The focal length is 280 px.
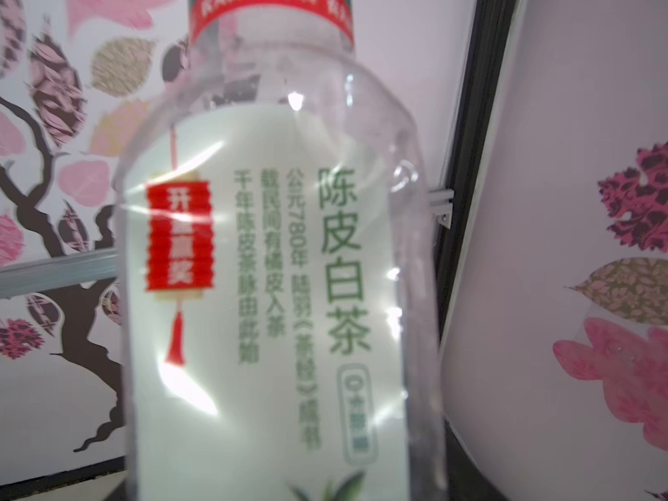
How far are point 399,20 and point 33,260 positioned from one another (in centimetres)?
56.5

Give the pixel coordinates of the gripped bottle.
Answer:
[273,283]

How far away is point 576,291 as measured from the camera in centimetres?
34.9

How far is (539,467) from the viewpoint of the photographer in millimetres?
449

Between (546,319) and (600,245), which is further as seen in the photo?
(546,319)

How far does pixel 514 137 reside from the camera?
0.384m

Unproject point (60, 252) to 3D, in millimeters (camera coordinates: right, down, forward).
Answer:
(-380, 3, 354)

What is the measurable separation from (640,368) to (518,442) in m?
0.239

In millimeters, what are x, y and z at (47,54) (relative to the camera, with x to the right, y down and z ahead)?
(-297, -191, 254)

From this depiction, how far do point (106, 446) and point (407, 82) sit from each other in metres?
0.821

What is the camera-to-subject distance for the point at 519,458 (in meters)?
0.484

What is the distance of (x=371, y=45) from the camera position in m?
0.350

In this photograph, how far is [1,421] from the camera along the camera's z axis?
0.450m

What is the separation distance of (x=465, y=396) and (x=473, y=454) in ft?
0.351

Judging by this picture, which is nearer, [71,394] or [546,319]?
[546,319]

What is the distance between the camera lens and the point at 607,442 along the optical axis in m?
0.351

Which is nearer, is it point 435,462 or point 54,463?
point 435,462

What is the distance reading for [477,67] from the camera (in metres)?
0.379
